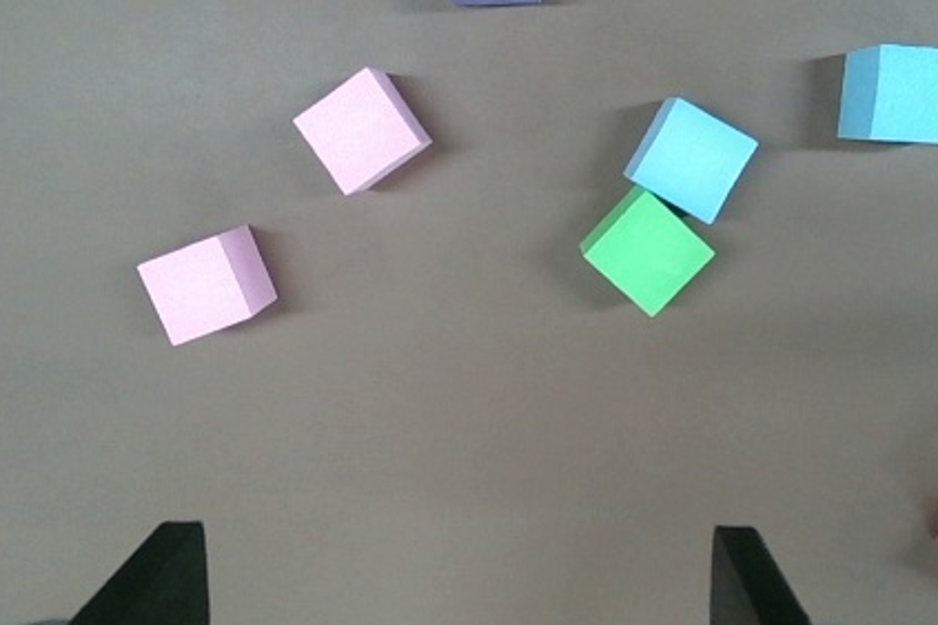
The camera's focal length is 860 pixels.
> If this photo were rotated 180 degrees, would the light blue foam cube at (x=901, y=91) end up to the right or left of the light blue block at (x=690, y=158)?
left
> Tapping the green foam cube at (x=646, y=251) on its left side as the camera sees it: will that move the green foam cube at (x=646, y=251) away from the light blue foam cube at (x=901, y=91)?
no
